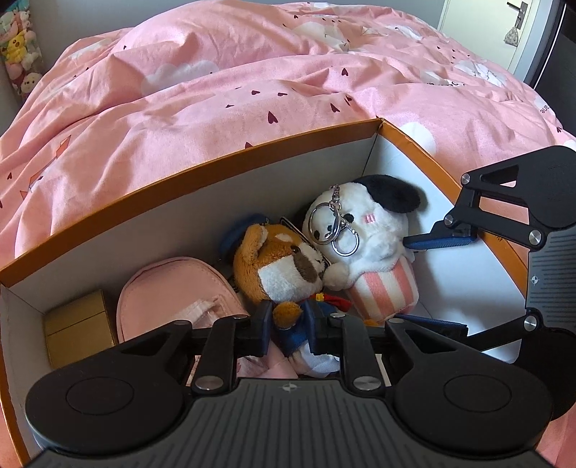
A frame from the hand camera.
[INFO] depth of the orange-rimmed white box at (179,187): 13.1 centimetres.
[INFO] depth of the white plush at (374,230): 17.1 centimetres.
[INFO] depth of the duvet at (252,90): 29.1 centimetres.
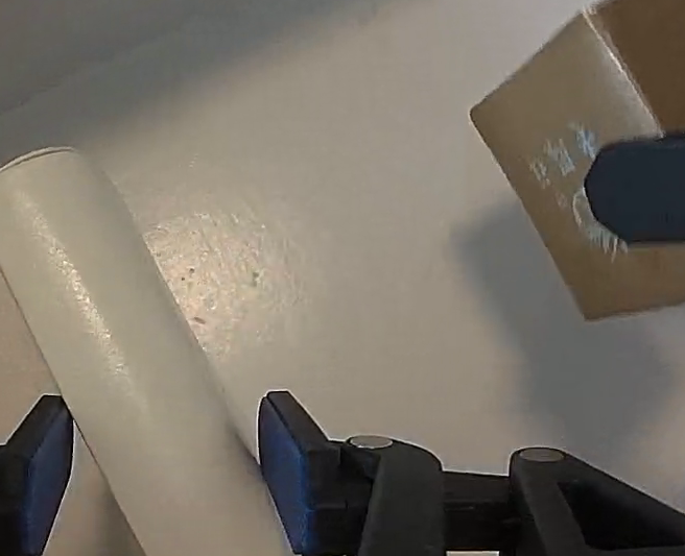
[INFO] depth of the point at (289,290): 23.0 centimetres.
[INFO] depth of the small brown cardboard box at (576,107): 14.5 centimetres.
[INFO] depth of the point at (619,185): 13.3 centimetres.
